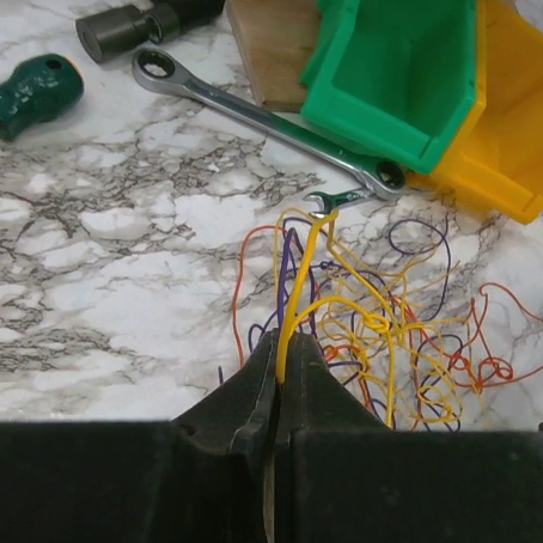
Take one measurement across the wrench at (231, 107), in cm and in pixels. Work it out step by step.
Physical size ≈ 22.6 cm
Edge pixels: (133, 60), (402, 189)
Size in the image = √((402 - 133)² + (189 - 60)²) = 298 px
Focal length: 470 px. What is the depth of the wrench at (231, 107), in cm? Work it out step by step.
Depth = focal length × physical size / size in the image = 470 × 22.6 / 298 = 35.6 cm
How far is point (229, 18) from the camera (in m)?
0.40
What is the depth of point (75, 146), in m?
0.30
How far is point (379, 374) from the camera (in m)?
0.34
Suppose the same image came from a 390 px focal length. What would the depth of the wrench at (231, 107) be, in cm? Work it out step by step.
Depth = focal length × physical size / size in the image = 390 × 22.6 / 298 = 29.6 cm
